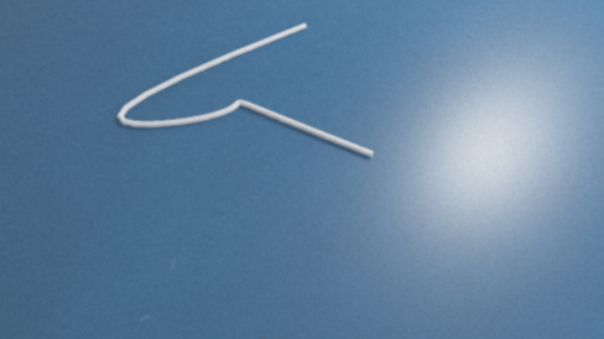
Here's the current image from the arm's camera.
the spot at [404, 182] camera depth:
24.6 centimeters
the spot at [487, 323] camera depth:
20.3 centimeters
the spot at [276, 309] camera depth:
20.2 centimeters
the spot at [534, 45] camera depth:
31.9 centimeters
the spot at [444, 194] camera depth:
24.3 centimeters
